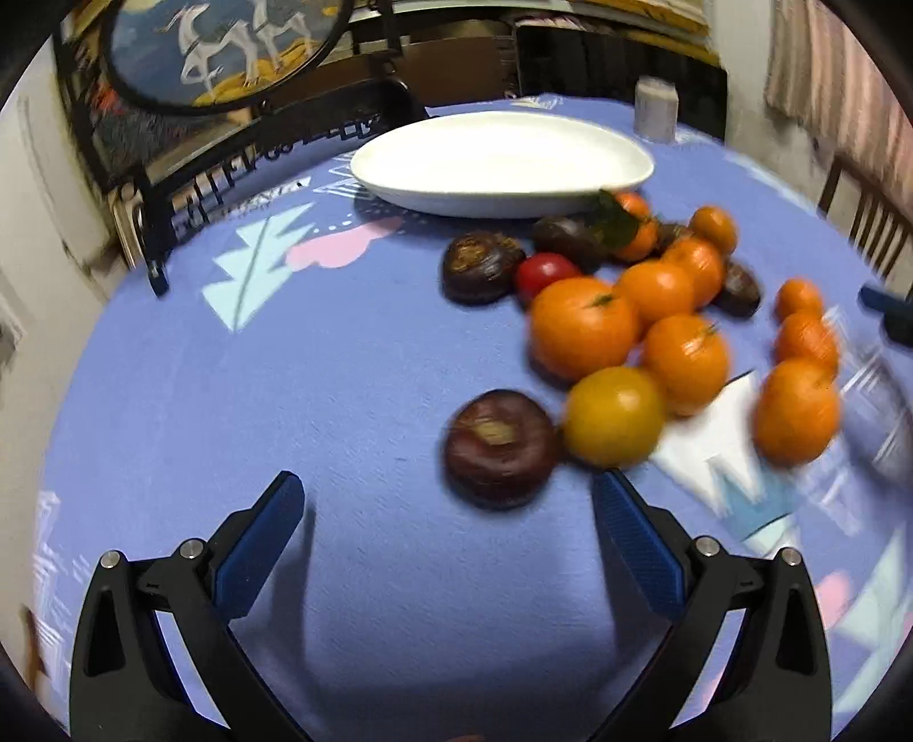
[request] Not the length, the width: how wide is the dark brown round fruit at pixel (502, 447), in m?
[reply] 0.038
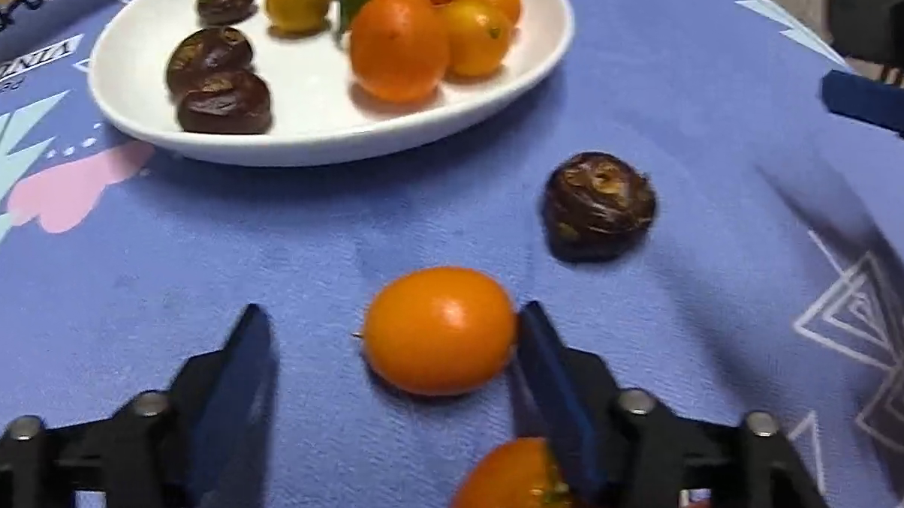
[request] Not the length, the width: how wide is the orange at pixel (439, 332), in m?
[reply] 0.041
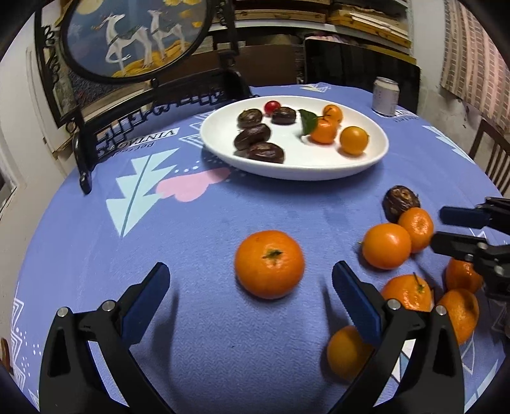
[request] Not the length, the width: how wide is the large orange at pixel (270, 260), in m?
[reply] 0.041
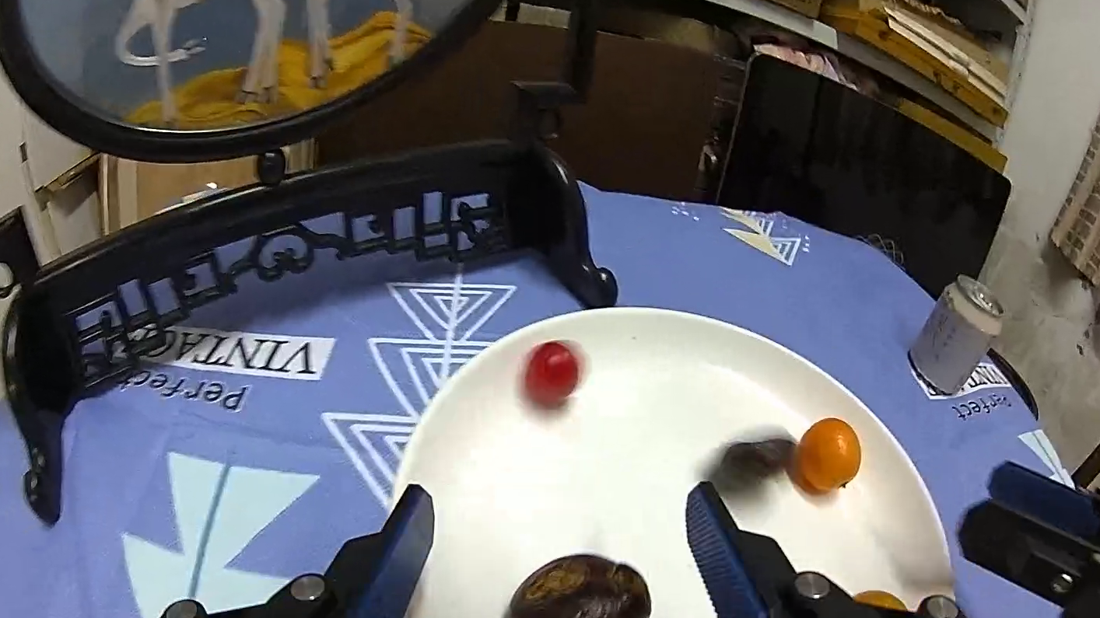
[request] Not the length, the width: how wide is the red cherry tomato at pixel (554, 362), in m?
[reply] 0.025
